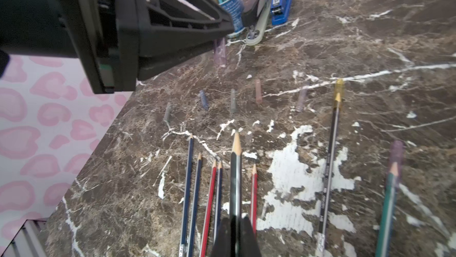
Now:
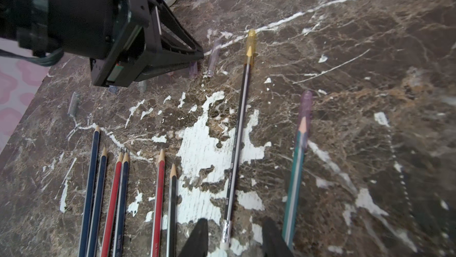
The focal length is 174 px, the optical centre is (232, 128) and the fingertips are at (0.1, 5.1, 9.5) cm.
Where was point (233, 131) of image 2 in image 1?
[322, 161]
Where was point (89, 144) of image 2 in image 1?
[183, 147]
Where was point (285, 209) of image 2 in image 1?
[378, 236]
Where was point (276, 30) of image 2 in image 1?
[363, 82]
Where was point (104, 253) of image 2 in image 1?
[205, 239]
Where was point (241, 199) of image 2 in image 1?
[332, 219]
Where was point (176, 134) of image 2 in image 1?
[266, 153]
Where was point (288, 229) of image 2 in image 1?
[383, 255]
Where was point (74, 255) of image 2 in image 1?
[173, 234]
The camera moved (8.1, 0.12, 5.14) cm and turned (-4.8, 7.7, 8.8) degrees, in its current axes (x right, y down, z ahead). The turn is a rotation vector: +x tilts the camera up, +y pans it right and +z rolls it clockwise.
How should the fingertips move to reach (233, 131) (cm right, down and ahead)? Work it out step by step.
Match in image 1: (322, 161)
Lens distortion: small
Without the rotation = (322, 161) rotated by (4.8, -7.7, -8.8) degrees = (296, 133)
Shift in x = 296 - 233 = 63 px
Pixels from centre = 296 - 232 = 64 px
Depth = (focal length * move right - pixels from centre * move ahead) / shift = (174 * 8.1 - 64 * 5.14) / 63 = (1409.4 - 328.96) / 63 = 1080.44 / 63 = 17.1 cm
Right of the camera = (x - centre x) * depth / focal length = (233 - 232) * 17.1 / 174 = 0.1 cm
Down from the camera = (y - centre y) * depth / focal length = (131 - 128) * 17.1 / 174 = 0.3 cm
From the fingertips = (right, down, depth) - fingertips = (0.1, 0.3, 17.1) - (0.1, 5.1, 9.5) = (0.0, -4.8, 7.6) cm
Between the fingers? no
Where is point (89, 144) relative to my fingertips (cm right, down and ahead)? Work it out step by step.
Match in image 1: (183, 147)
Lens distortion: small
Without the rotation = (183, 147) rotated by (4.8, -7.7, -8.8) degrees = (160, 142)
Shift in x = 160 - 89 = 71 px
Pixels from centre = 160 - 232 = -72 px
Depth = (focal length * move right - pixels from centre * move ahead) / shift = (174 * 8.1 - (-72) * 5.14) / 71 = (1409.4 - (-370.08)) / 71 = 1779.48 / 71 = 25.1 cm
Right of the camera ~ -20.7 cm
Down from the camera ~ 2.1 cm
From the fingertips = (right, down, depth) - fingertips = (-20.7, 2.1, 25.1) - (0.1, 5.1, 9.5) = (-20.8, -3.0, 15.6) cm
Between the fingers? no
